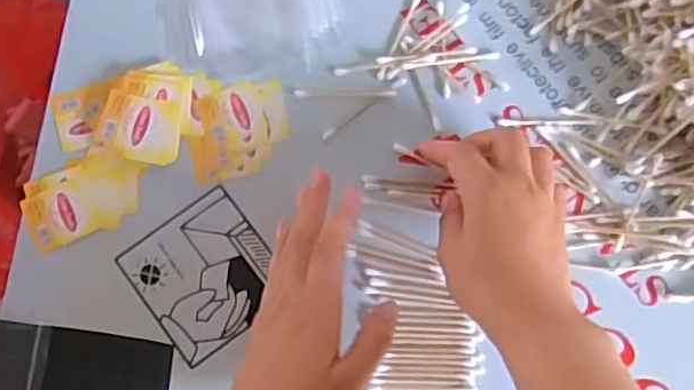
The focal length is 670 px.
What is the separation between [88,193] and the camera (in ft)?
1.472

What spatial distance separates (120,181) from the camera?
1.485 ft

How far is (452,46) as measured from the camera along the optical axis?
0.503 metres

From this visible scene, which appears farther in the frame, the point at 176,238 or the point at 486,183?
the point at 176,238

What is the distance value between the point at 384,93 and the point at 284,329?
0.192 m

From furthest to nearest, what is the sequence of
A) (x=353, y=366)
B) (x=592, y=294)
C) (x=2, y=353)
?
(x=592, y=294)
(x=2, y=353)
(x=353, y=366)

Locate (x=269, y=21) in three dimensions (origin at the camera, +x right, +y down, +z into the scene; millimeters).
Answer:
(-58, -127, 494)

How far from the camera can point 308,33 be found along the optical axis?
1.626 feet

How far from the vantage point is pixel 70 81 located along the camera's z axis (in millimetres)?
468

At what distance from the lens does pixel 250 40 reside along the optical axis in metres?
0.488

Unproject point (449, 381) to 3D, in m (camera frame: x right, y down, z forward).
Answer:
(0.065, 0.123, 0.444)

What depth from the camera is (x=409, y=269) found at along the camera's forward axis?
456 millimetres

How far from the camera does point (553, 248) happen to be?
387 millimetres

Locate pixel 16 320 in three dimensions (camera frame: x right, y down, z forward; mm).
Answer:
(-222, 84, 423)

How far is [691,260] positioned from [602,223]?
0.195 ft

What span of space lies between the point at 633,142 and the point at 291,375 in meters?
0.295

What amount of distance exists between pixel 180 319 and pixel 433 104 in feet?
0.761

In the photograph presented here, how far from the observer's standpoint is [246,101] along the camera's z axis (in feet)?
1.567

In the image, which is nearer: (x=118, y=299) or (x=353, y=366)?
(x=353, y=366)

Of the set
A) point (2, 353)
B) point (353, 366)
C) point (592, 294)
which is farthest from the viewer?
point (592, 294)

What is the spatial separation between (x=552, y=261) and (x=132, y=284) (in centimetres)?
26.3

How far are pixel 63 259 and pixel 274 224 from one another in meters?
0.146
